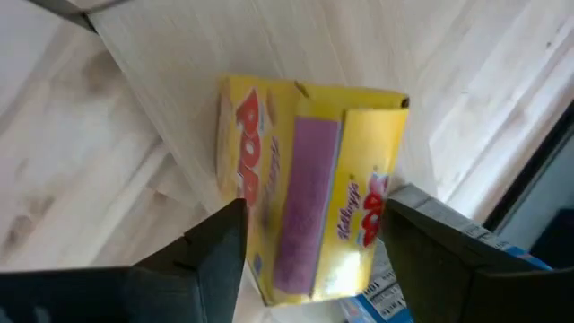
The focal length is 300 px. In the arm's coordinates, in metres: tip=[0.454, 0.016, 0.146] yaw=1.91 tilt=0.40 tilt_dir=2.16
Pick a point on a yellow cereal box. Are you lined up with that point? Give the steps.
Yellow cereal box: pixel (308, 183)
Spot straight below the gripper: (315, 213)
Error right in the image ~ -0.013 m
Error up in the image ~ 0.020 m
Image right, in the arm's axes = (cos(yaw), sin(yaw)) = (cos(1.91), sin(1.91)) = (-0.333, 0.943)
Image up, in the arm's axes = (-sin(yaw), cos(yaw)) = (-0.943, -0.333)
Move = error right * image right + error up * image up = -0.013 * (-0.333, 0.943) + 0.020 * (-0.943, -0.333) = (-0.015, -0.019) m
Goal = tip + move = (0.454, 0.016) + (-0.015, -0.019) = (0.439, -0.003) m
Length of the move = sqrt((-0.015)**2 + (-0.019)**2) = 0.024 m
Lined up (within 0.02 m)? 0.024 >= 0.02, so no
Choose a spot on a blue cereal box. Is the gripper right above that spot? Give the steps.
Blue cereal box: pixel (387, 293)
Spot straight below the gripper: (315, 213)
Error right in the image ~ 0.063 m
Error up in the image ~ -0.072 m
Image right, in the arm's axes = (cos(yaw), sin(yaw)) = (cos(1.91), sin(1.91)) = (-0.333, 0.943)
Image up, in the arm's axes = (-sin(yaw), cos(yaw)) = (-0.943, -0.333)
Move = error right * image right + error up * image up = 0.063 * (-0.333, 0.943) + (-0.072) * (-0.943, -0.333) = (0.047, 0.083) m
Goal = tip + move = (0.454, 0.016) + (0.047, 0.083) = (0.501, 0.099) m
Length of the move = sqrt(0.047**2 + 0.083**2) = 0.095 m
Lined up (within 0.02 m)? 0.095 >= 0.02, so no
